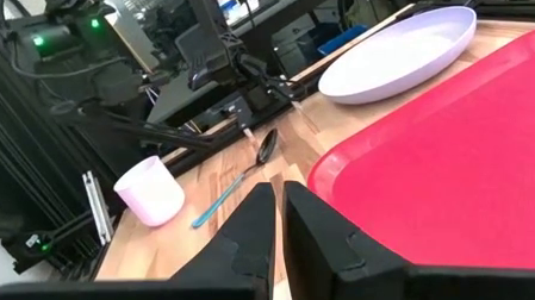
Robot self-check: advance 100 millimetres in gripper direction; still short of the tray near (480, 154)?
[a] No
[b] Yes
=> b
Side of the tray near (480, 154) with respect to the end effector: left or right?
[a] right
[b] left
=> a
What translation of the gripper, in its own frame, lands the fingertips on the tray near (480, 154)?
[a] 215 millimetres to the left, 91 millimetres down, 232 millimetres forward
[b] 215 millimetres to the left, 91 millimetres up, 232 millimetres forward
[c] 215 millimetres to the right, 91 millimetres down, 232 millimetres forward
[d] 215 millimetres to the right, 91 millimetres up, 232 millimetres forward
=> c
